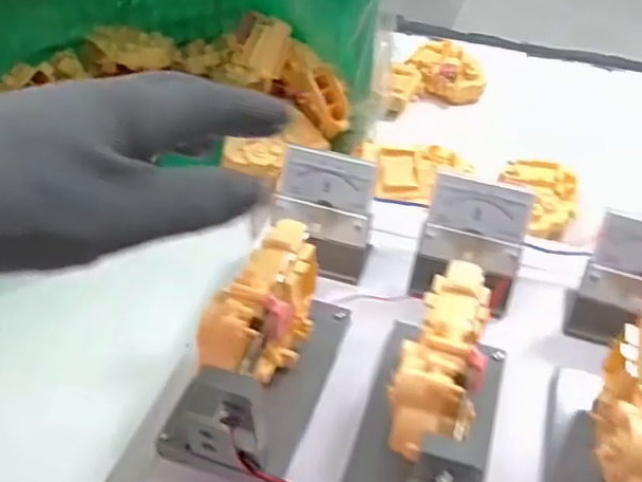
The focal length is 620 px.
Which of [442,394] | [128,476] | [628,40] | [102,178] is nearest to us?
[102,178]

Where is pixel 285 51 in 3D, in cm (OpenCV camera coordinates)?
(-3.2, -17.3, 57.3)

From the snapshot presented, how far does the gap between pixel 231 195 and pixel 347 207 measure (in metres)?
0.170

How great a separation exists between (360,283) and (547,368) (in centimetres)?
12.9

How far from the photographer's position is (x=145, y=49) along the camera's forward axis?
611 mm

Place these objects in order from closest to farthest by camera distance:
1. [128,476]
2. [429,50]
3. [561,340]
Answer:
[128,476] < [561,340] < [429,50]

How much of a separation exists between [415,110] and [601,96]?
0.771 ft

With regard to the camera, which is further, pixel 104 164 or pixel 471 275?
pixel 471 275

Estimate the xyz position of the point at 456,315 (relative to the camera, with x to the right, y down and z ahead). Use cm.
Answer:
(6.6, 3.6, 30.1)

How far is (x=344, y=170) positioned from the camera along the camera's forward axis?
1.293 feet

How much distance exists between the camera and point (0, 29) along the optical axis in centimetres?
62.1

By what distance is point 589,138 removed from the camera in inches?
27.19

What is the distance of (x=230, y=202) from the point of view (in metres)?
0.233

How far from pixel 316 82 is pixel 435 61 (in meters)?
0.202

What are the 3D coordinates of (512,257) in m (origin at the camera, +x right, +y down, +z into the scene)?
(0.117, 0.010, 0.377)

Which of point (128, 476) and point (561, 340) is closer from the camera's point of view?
point (128, 476)

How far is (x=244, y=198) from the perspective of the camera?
239mm

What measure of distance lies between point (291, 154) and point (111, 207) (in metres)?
0.209

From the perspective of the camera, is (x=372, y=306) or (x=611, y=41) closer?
(x=372, y=306)

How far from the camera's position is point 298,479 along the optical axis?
32.0cm

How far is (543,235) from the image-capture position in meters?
0.531

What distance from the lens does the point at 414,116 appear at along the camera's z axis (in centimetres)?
68.9

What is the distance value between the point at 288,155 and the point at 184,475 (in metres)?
0.196
